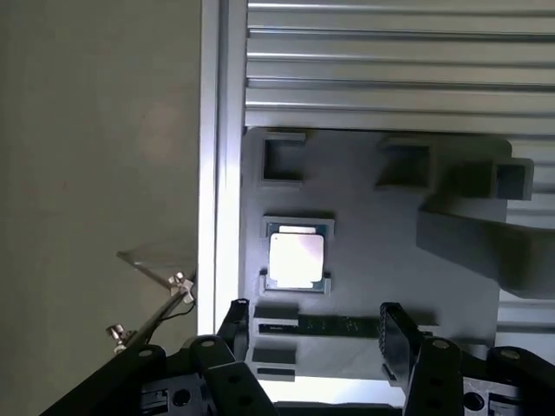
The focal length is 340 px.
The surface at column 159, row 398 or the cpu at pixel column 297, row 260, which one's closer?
The surface at column 159, row 398 sits closer.
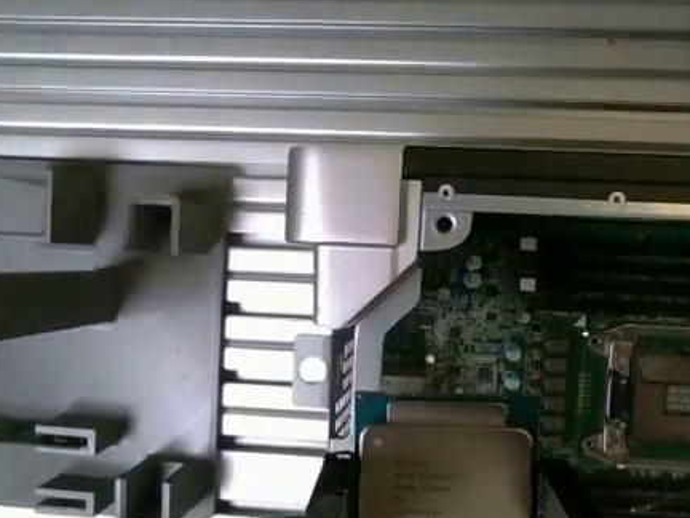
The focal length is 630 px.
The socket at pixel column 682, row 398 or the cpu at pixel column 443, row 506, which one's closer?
The cpu sits closer.
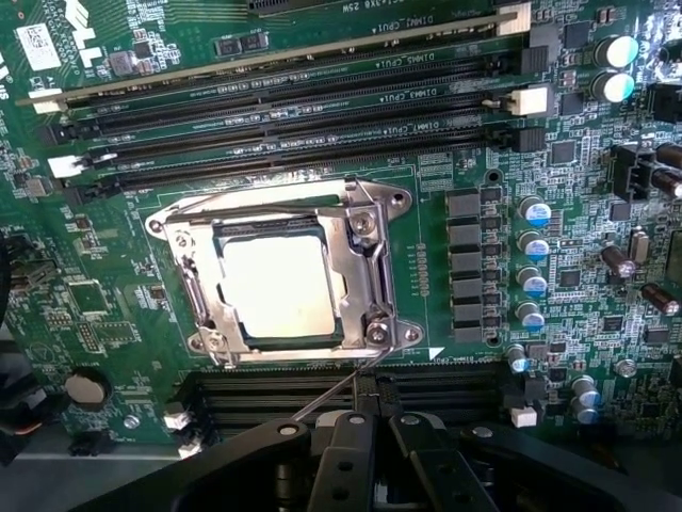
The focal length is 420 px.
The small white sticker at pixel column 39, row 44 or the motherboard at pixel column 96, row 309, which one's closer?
The small white sticker sits closer.
